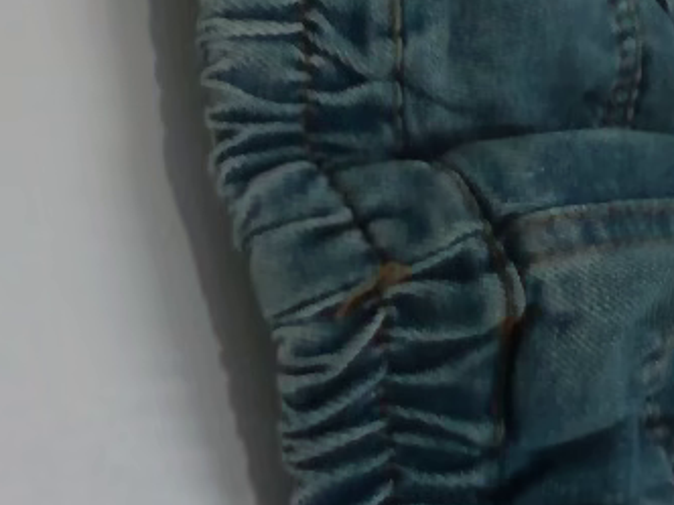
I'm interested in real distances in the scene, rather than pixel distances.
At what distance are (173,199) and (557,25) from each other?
9.0cm

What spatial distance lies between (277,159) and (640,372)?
88 millimetres

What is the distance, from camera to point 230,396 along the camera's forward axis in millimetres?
206

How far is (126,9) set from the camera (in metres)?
0.208

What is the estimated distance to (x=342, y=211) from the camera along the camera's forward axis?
205mm

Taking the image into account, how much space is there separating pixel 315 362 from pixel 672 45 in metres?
0.125

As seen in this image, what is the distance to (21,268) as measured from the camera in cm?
18.6

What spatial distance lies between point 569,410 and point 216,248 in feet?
0.231

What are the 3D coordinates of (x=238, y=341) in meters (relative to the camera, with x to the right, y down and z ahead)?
(-0.017, 0.015, 0.209)

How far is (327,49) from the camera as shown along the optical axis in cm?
21.2

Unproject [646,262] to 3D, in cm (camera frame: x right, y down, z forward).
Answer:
(5.7, 0.2, 23.3)

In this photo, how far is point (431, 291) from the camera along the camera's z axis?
208mm

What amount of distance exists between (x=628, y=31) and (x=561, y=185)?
0.055 m

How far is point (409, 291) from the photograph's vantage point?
20.6cm

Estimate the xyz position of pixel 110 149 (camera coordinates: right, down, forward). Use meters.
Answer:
(-0.037, -0.017, 0.201)

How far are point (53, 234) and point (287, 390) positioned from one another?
4.5 cm

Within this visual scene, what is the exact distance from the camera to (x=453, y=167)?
0.218 m

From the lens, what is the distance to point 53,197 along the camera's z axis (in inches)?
7.55
